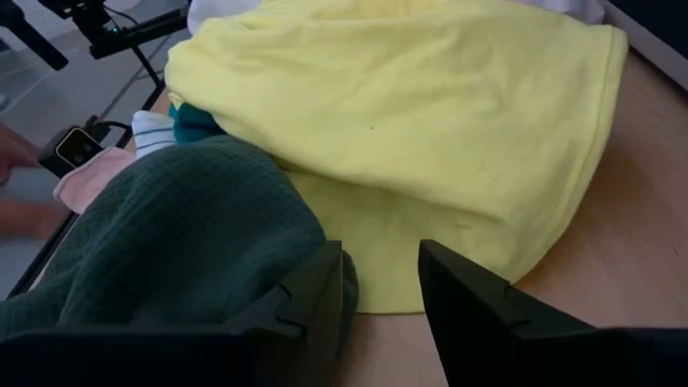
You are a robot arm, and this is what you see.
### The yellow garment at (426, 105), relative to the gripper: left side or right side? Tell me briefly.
Right, that's it.

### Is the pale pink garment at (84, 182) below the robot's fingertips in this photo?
No.

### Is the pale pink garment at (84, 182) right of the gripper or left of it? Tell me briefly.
My answer: left.

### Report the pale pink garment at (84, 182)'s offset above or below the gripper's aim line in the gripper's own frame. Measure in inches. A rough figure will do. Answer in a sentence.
The gripper should go 2 inches down.

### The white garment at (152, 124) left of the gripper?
Yes

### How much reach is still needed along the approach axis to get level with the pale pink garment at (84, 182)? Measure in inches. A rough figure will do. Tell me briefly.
About 9 inches along the axis.

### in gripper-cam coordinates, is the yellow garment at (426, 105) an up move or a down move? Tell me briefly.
Should be up.

